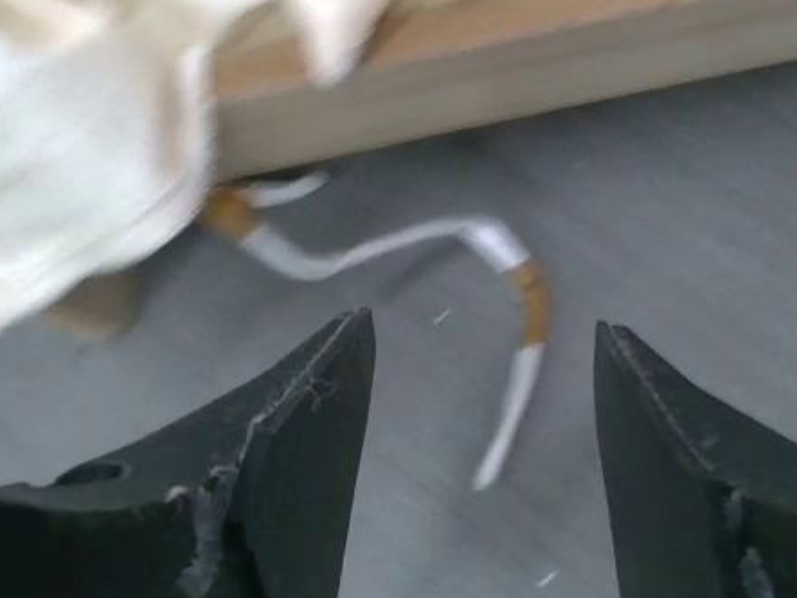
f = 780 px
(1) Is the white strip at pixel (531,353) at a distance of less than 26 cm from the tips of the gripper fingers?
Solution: yes
